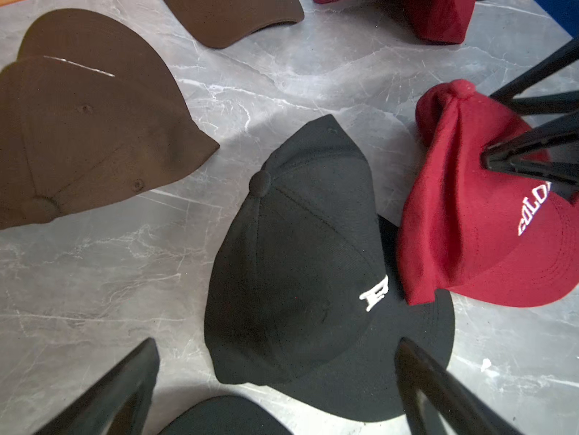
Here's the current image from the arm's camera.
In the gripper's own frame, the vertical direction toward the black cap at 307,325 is down.
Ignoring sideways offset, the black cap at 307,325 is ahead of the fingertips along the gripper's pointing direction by 3.8 cm.
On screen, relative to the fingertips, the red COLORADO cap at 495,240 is higher.
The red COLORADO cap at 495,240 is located 20.1 cm from the end effector's fingertips.
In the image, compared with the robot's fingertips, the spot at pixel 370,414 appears lower.
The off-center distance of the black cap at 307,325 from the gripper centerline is 1.6 cm to the right.
